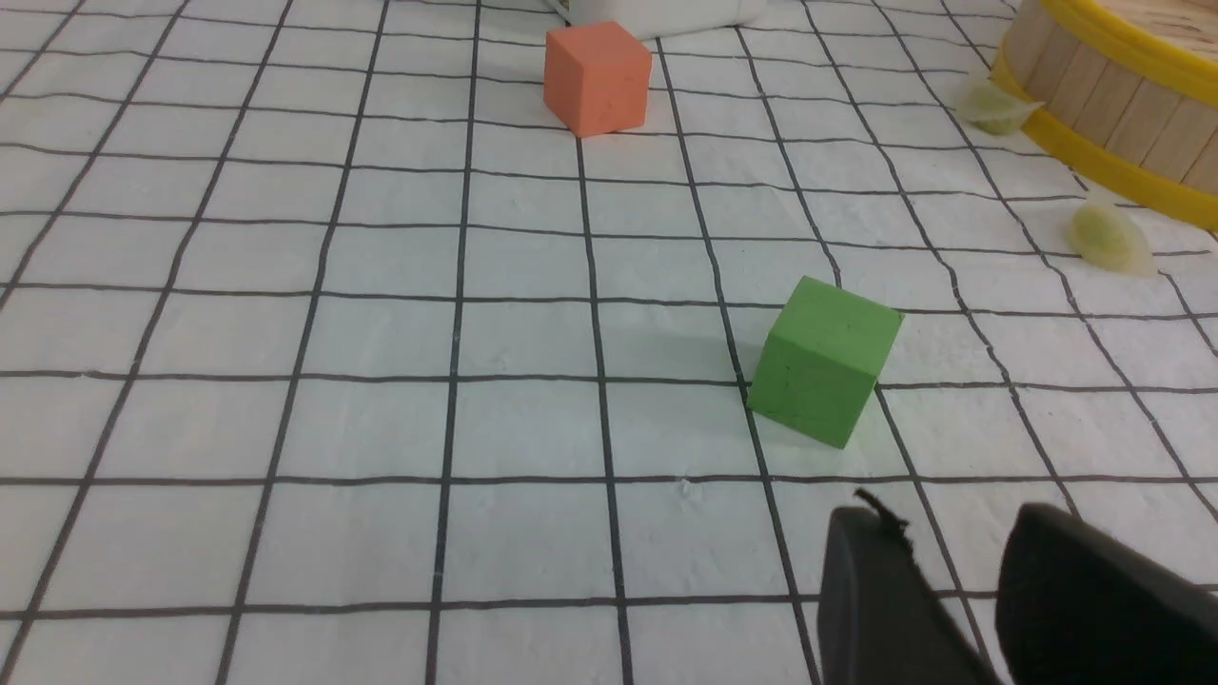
Determine whether the green cube @ [825, 362] is narrower than 2.6 inches.

Yes.

How far is the orange cube @ [597, 78] from me, looking through this camera in inches?

14.6

What's the camera depth reading for the green cube @ [825, 362] in inches?

9.9

